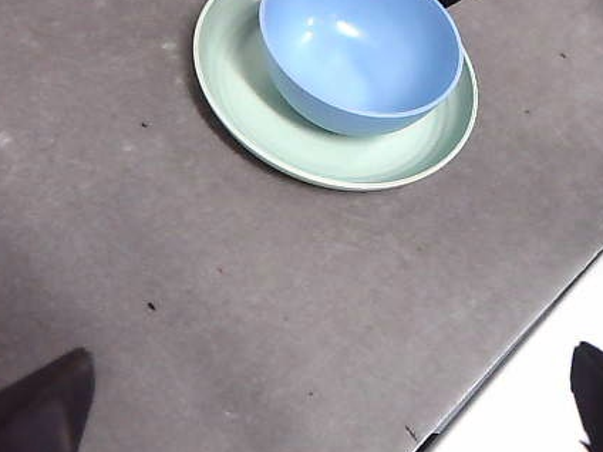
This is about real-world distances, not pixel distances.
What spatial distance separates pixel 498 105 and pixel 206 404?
31.0cm

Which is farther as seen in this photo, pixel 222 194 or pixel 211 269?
pixel 222 194

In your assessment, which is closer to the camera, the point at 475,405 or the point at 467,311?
the point at 475,405

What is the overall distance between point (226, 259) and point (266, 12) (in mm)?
159

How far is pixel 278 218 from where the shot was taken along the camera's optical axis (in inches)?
15.88

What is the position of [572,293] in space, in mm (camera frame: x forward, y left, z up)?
(420, -179, -45)

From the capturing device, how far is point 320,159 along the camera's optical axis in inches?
16.73

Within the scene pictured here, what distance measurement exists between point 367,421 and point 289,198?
0.472ft

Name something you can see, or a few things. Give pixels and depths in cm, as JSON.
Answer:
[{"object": "bowl", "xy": [360, 37], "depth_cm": 47.3}]

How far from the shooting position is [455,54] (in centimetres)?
42.6

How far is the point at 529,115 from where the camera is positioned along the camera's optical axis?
0.49 metres

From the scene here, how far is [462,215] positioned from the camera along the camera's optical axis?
0.43 meters

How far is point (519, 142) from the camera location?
476mm

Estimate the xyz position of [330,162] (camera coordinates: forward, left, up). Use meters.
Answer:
(0.425, -0.019, 0.042)

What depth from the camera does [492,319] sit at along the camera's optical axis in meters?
0.40

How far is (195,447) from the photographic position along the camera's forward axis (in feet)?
1.09

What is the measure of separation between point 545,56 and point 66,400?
0.51m

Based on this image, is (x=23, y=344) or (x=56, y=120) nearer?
(x=23, y=344)
